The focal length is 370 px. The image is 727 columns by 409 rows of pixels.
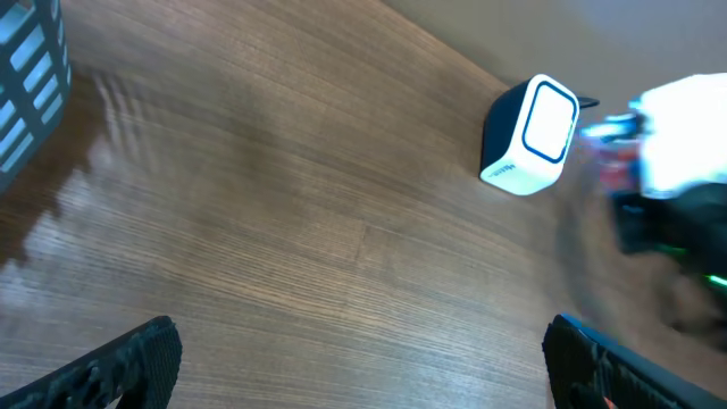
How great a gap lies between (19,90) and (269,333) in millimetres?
227

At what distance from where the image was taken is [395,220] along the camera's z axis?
39.2 centimetres

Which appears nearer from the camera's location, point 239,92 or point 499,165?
point 239,92

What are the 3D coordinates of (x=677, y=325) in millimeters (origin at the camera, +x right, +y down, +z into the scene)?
(520, 198, 606)

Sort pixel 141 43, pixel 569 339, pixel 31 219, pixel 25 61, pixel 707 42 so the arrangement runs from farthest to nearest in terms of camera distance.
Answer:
1. pixel 707 42
2. pixel 141 43
3. pixel 31 219
4. pixel 25 61
5. pixel 569 339

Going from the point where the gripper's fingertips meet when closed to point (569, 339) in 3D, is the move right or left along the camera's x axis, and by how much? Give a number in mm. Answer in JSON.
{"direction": "right", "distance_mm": 49}

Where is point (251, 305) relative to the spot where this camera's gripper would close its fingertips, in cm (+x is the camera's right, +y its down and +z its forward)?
(-9.3, 4.9, 21.2)

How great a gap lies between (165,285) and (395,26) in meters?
0.39

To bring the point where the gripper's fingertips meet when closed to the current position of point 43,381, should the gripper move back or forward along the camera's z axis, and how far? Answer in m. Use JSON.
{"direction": "back", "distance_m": 0.032}

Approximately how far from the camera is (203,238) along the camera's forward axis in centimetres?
30.1

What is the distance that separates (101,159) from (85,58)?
8.5cm

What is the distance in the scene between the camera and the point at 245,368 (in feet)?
0.96

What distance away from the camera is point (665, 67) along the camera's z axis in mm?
458

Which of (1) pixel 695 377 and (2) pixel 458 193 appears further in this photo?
(1) pixel 695 377

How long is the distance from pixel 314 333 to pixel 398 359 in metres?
0.09

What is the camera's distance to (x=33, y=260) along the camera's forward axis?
0.25 m

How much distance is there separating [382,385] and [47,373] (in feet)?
0.83

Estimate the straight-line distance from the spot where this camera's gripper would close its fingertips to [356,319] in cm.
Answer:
26.2

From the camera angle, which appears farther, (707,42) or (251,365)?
(707,42)

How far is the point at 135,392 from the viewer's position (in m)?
0.08

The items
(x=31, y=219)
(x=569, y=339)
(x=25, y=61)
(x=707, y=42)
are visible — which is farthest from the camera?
(x=707, y=42)

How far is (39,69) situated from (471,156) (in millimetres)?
413

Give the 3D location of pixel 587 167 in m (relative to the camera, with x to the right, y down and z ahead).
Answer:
(0.358, -0.062, 0.586)

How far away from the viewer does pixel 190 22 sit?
1.105 ft

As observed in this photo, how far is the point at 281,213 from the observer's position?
0.34 metres

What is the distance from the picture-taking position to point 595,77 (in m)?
0.50

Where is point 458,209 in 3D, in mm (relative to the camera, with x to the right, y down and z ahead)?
(111, 4, 437)
